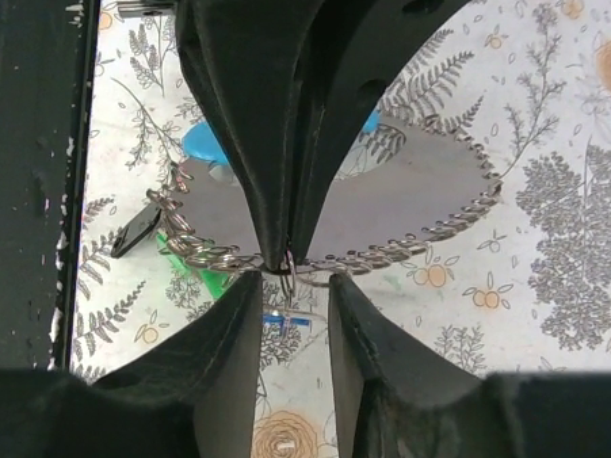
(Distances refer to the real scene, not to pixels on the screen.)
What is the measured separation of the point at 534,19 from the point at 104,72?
27.0cm

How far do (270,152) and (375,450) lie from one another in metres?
0.09

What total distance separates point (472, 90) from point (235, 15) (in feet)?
0.89

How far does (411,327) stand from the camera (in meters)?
0.30

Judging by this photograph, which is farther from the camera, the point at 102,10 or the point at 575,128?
the point at 575,128

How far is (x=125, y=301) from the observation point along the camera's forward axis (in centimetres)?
26.9

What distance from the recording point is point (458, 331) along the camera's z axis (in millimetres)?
303

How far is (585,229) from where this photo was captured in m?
0.33

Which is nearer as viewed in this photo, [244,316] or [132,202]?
[244,316]

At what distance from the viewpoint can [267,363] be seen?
0.28 metres

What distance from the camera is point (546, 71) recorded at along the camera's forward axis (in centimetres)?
34.0

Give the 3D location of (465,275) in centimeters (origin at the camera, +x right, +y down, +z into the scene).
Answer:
(9.2, 2.7, 30.9)

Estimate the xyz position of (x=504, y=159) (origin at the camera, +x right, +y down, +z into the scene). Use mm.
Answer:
(122, -43, 325)

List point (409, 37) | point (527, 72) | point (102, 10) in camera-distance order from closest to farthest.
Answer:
point (409, 37) → point (102, 10) → point (527, 72)

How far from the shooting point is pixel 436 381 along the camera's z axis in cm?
7.6

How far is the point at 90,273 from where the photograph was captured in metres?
0.27

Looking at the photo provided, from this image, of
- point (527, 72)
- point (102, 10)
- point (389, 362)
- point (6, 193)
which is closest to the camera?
point (389, 362)

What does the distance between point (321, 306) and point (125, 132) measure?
141 mm

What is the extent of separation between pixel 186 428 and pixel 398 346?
1.98 inches

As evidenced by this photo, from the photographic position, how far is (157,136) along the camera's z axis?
0.933ft

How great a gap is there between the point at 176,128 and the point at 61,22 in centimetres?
8.5

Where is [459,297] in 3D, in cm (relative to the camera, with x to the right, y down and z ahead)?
(8.9, 3.9, 30.6)

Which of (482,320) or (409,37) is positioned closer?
(409,37)
